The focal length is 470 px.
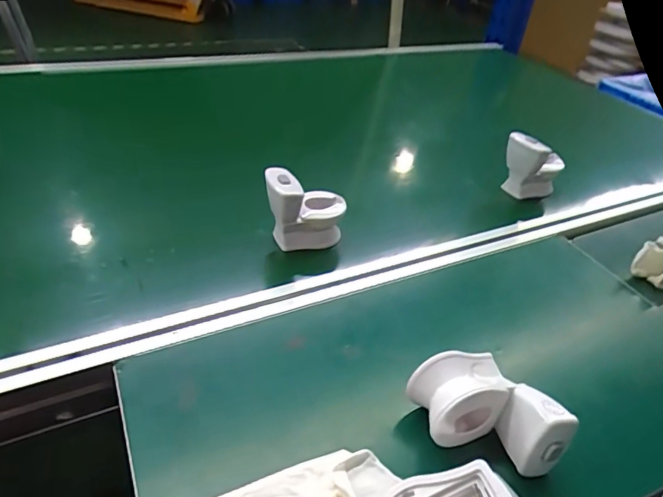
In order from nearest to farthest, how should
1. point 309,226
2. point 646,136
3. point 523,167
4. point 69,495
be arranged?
1. point 309,226
2. point 523,167
3. point 69,495
4. point 646,136

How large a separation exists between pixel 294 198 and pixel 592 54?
7.616 feet

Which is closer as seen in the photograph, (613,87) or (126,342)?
(126,342)

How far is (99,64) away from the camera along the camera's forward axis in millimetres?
943

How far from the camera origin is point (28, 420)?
439 millimetres

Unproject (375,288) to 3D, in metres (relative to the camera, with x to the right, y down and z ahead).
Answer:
(0.052, 0.048, 0.561)

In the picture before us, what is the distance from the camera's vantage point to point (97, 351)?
441mm

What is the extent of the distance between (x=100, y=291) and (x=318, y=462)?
1301mm

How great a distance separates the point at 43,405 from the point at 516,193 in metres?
0.693

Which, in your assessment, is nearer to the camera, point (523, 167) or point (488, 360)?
point (488, 360)

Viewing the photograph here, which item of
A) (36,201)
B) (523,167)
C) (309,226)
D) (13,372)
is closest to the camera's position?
(13,372)

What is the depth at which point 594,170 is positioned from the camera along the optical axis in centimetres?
186.6

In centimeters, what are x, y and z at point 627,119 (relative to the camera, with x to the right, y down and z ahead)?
(111.6, -48.8, 177.2)

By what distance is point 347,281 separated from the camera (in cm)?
55.5

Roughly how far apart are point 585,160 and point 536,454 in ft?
5.923

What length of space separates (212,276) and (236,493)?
87.8cm

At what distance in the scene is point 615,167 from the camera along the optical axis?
1.827 meters

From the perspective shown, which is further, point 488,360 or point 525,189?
point 525,189

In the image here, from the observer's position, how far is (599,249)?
2.332ft

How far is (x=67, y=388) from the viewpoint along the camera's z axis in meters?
0.424

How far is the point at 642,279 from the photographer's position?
612mm

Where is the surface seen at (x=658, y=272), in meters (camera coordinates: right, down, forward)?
(0.419, 0.030, 0.602)

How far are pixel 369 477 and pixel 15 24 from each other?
4.899 feet
